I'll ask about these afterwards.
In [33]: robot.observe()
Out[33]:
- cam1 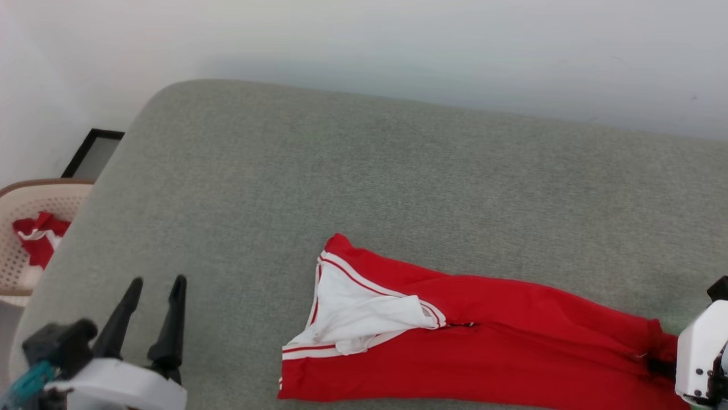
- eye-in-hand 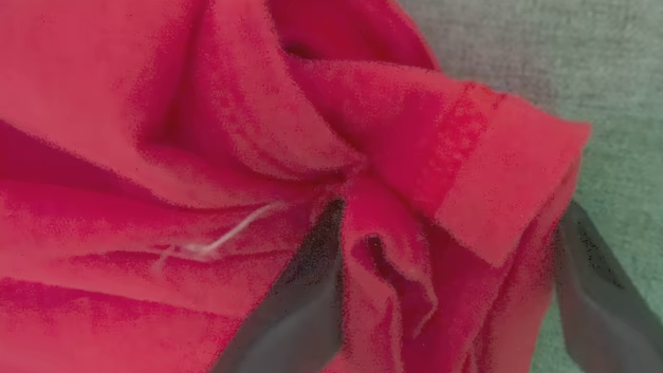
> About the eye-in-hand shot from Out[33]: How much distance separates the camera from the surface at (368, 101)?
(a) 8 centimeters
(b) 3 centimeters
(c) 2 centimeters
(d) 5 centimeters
a
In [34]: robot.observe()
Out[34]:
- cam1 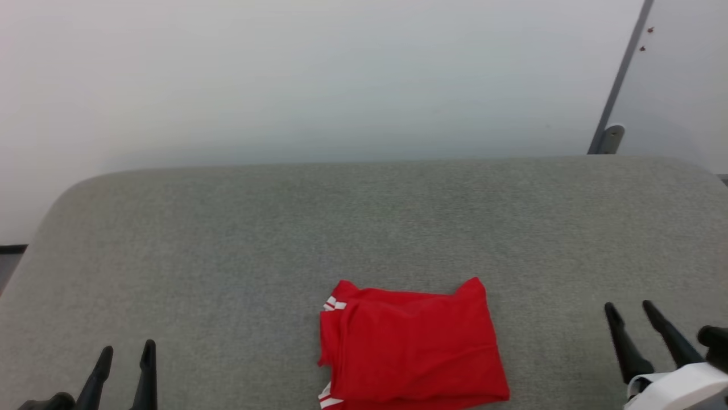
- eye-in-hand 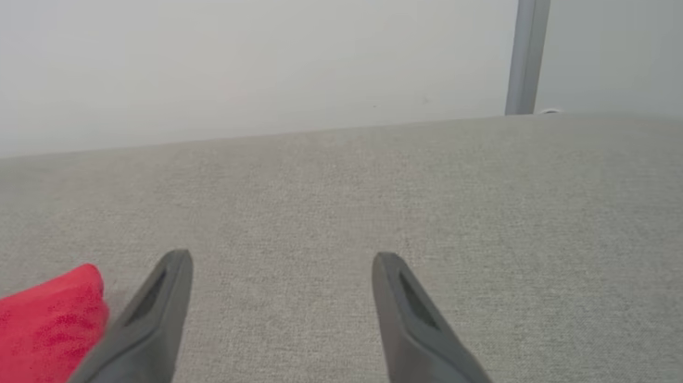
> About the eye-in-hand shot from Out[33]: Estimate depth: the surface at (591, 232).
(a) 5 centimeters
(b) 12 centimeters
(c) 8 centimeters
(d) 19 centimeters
c
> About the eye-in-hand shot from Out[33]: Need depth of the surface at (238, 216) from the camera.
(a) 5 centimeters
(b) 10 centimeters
b
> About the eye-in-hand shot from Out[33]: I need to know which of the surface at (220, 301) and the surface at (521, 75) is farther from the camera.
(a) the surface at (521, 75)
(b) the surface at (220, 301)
b
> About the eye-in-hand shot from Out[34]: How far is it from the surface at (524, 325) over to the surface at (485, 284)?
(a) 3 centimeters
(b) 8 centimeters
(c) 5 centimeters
a
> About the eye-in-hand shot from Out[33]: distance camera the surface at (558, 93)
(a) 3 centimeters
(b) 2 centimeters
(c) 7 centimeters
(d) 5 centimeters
c
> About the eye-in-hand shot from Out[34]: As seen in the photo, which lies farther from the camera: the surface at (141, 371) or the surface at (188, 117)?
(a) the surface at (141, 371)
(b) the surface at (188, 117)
b
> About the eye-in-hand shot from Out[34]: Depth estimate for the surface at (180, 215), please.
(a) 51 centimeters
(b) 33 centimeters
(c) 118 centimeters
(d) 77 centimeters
b
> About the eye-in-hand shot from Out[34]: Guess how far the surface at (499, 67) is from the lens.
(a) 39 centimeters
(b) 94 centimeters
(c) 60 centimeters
c
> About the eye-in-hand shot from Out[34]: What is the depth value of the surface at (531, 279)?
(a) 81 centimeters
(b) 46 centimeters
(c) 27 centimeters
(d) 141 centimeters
c
